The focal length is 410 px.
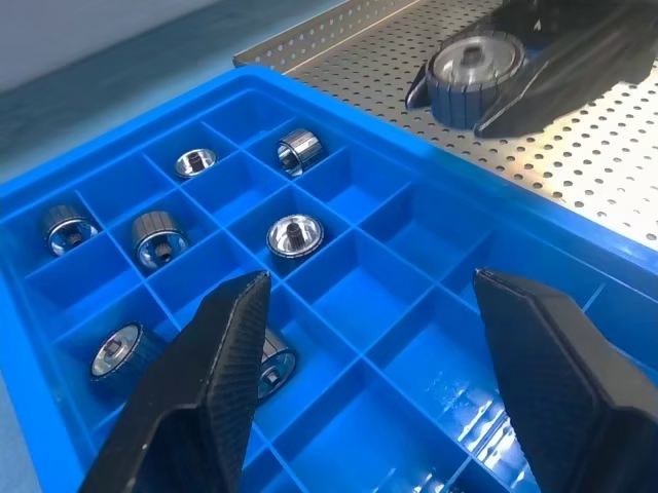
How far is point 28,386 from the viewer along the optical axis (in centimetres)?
16.2

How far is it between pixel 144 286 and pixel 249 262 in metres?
0.058

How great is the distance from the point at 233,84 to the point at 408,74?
0.187 m

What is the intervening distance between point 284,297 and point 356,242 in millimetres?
52

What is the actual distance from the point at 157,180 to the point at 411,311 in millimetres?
211

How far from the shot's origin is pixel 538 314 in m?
0.074

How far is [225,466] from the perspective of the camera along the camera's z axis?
2.65 inches

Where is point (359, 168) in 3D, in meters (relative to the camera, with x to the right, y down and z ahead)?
(0.020, -0.056, 0.278)

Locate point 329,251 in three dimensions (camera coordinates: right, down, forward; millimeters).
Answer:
(0, 1, 223)

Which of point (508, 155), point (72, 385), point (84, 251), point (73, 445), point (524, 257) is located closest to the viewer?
point (73, 445)

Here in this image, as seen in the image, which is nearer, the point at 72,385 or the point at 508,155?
the point at 72,385

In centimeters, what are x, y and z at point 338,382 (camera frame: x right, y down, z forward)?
(0.4, 5.8, 17.8)

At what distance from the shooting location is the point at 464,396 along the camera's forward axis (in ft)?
0.622

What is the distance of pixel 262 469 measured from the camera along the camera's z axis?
0.165 meters

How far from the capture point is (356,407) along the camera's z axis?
0.190m

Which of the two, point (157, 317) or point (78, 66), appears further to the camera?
point (78, 66)

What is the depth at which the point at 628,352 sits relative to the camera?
187 mm

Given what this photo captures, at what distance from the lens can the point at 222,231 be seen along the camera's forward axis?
236mm

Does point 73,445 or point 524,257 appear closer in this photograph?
point 73,445

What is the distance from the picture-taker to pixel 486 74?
0.497 feet

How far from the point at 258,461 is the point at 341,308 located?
0.307ft

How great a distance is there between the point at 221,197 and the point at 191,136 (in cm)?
6.2

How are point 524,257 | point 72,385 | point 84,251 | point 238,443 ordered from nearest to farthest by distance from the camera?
point 238,443 < point 72,385 < point 524,257 < point 84,251
